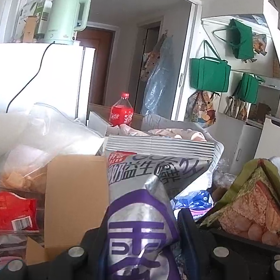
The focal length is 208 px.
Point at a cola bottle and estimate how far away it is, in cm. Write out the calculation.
Location: (120, 110)
Edge pixels: (110, 109), (133, 109)
Apparent size = 133 - 110 = 23 px
Real size: about 9.1 cm
Depth = focal length * real size / apparent size = 208 * 9.1 / 23 = 82.3 cm
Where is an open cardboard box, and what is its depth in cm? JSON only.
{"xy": [74, 196], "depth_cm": 36.3}
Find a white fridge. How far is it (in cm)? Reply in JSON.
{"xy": [38, 81], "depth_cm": 74.1}
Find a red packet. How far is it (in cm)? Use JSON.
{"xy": [1, 217], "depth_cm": 30.9}
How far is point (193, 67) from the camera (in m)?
1.797
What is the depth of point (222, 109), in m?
2.328
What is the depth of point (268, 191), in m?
0.122
